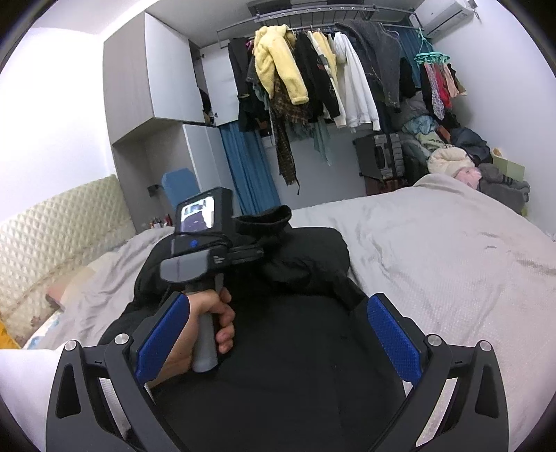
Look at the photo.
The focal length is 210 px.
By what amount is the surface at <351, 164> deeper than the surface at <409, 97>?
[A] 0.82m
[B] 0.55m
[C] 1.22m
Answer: A
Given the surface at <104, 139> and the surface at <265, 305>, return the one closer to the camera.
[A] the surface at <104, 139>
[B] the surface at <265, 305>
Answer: B
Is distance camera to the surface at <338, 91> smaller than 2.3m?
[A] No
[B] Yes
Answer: B
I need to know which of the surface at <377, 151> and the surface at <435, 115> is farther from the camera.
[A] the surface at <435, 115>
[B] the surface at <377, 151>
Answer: B
